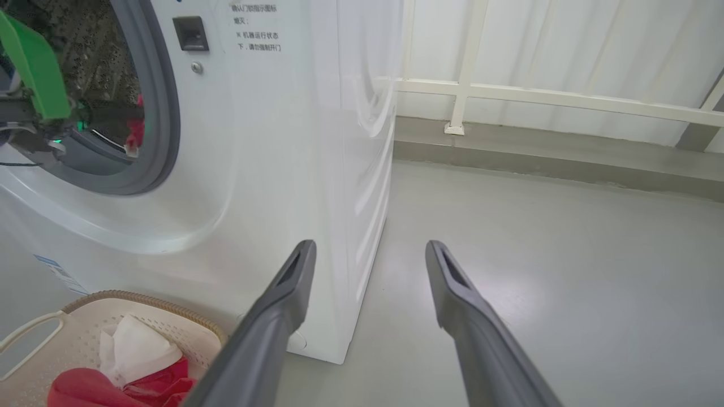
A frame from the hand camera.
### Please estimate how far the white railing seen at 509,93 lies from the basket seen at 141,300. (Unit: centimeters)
approx. 121 centimeters

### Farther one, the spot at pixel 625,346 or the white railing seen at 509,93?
the white railing seen at 509,93

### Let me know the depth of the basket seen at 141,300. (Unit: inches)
approx. 16 inches

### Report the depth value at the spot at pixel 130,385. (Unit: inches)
approx. 17 inches

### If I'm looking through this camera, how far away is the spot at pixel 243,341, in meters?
approx. 0.07 meters

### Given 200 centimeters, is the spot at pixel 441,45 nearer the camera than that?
yes

